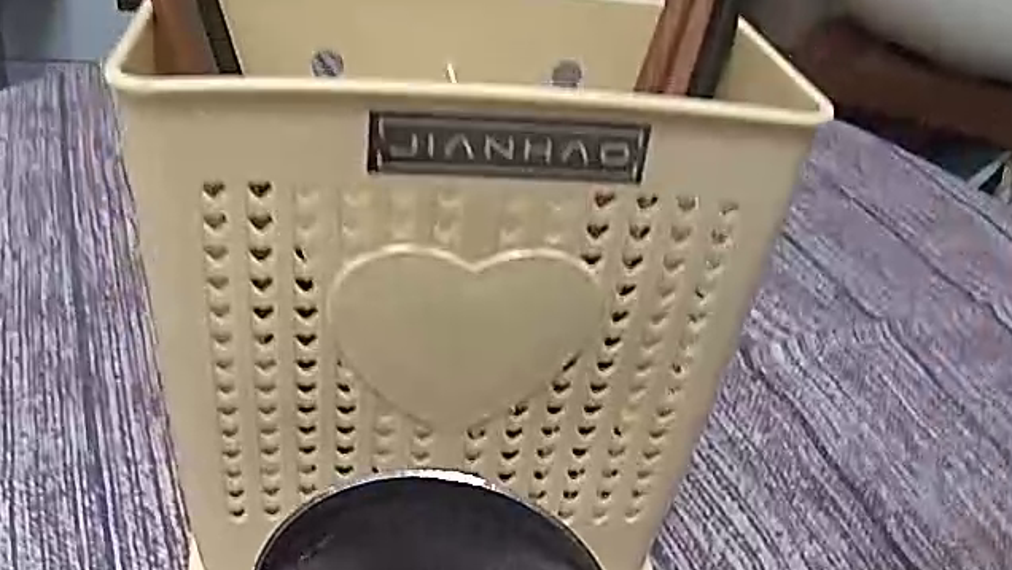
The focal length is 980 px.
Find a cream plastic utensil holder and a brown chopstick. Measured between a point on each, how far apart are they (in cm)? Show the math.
Cream plastic utensil holder: pixel (411, 249), depth ≈ 19.0 cm
Brown chopstick: pixel (180, 48), depth ≈ 19.8 cm
Offset across the image ≈ 6.9 cm
Depth offset = 19.8 - 19.0 = 0.8 cm
Total distance = sqrt(offset across the image^2 + depth offset^2) = sqrt(6.9^2 + 0.8^2) = 6.9 cm
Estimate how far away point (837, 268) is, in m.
0.44
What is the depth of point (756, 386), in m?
0.36
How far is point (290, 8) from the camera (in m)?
0.22
